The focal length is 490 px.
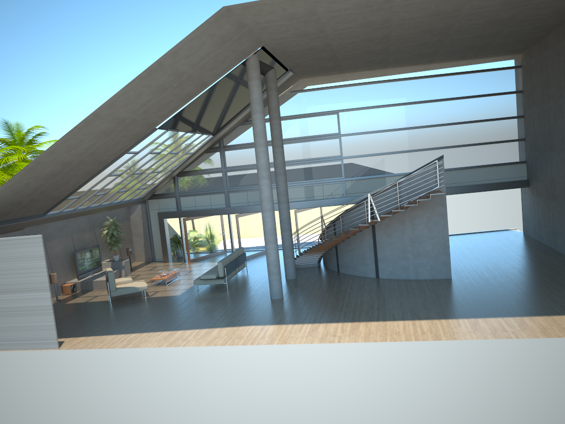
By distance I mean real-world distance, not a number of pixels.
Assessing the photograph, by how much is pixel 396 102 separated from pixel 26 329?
14.9 m

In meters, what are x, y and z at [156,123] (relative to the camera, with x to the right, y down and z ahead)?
(-3.59, -2.52, 13.94)

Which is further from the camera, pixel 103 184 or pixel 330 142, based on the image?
pixel 330 142

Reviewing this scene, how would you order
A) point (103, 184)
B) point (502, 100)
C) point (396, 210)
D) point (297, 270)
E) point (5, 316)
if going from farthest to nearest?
1. point (502, 100)
2. point (297, 270)
3. point (103, 184)
4. point (396, 210)
5. point (5, 316)

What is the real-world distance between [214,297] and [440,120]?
11.3m

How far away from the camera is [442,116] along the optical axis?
1934cm

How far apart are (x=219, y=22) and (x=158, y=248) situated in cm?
1394

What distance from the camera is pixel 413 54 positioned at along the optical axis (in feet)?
55.3

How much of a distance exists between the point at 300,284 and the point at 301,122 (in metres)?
7.27

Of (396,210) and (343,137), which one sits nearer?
(396,210)

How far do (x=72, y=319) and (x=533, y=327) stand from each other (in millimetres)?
12005

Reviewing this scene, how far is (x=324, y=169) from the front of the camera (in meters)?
19.8

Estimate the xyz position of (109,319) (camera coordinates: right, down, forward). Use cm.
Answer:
(-485, 303, 1372)

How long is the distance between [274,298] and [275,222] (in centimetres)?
222

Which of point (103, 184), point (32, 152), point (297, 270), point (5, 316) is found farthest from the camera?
point (32, 152)

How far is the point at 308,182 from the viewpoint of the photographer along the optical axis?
784 inches

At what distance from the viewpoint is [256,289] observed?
15.5 metres

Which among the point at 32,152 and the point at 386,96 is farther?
the point at 32,152

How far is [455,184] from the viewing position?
19.6m

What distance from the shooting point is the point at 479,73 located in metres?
19.2

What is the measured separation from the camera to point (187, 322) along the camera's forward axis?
12.7 metres

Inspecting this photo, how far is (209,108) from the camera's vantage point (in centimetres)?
1553

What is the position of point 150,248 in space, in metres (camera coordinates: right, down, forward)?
(-6.09, 1.69, 22.57)
